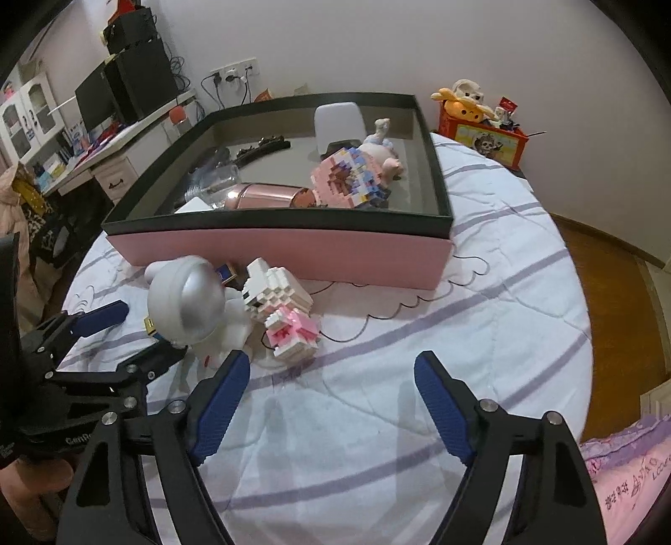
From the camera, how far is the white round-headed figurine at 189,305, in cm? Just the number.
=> 10.8
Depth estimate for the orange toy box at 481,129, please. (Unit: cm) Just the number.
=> 65.9
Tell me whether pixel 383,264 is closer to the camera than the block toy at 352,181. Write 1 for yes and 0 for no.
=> 1
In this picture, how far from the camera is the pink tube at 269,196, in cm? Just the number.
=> 15.1
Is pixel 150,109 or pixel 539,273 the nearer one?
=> pixel 539,273
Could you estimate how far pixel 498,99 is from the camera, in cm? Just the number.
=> 68.9
